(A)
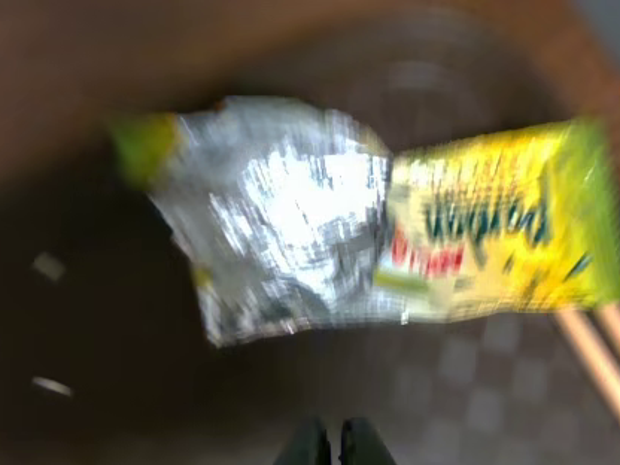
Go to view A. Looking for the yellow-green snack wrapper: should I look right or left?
right
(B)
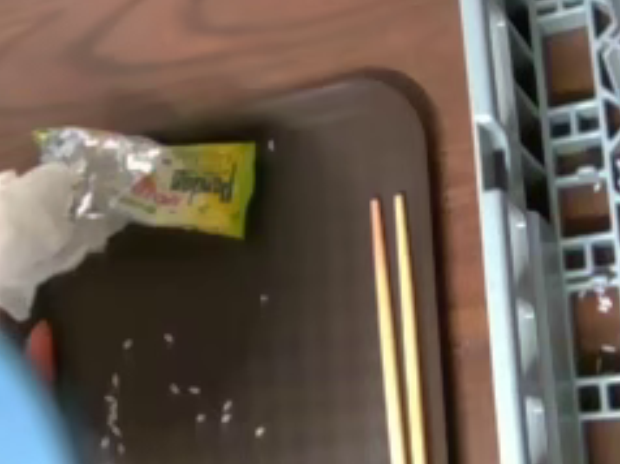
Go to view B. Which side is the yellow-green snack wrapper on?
left
